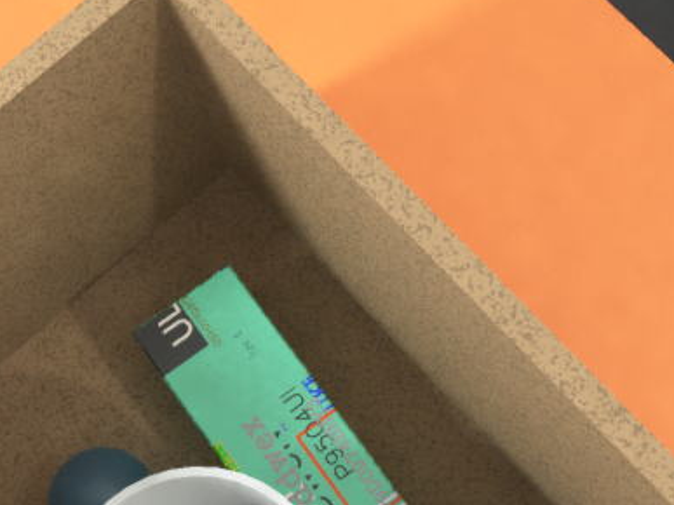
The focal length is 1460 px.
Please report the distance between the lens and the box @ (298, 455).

52.3 cm

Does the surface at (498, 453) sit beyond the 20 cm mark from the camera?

yep

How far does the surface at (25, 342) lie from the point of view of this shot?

57.9 cm

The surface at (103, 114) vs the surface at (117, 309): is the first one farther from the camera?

nope

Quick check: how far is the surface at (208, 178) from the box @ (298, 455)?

12.7 cm

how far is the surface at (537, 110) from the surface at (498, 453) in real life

14.3 cm

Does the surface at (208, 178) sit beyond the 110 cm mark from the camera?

nope

